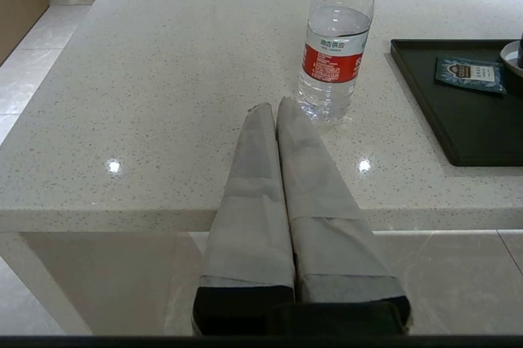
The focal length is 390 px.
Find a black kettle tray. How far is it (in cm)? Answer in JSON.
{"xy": [494, 131], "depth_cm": 44.5}
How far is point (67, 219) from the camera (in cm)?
38.4
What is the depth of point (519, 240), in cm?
123.6
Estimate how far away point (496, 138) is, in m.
0.43
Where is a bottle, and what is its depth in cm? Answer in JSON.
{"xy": [340, 17], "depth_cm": 37.6}
